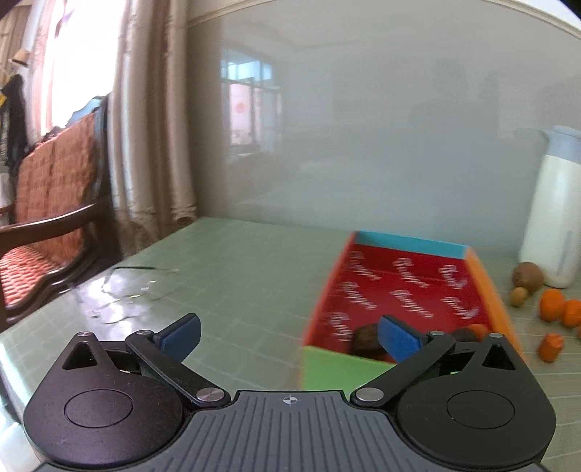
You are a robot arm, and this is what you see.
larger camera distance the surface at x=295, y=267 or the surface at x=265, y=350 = the surface at x=295, y=267
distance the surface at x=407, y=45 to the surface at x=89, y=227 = 87 cm
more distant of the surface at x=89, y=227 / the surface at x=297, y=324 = the surface at x=89, y=227
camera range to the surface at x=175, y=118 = 53 cm
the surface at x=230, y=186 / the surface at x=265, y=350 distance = 47 cm
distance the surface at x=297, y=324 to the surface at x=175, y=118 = 53 cm
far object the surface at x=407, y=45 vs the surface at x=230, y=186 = the surface at x=230, y=186
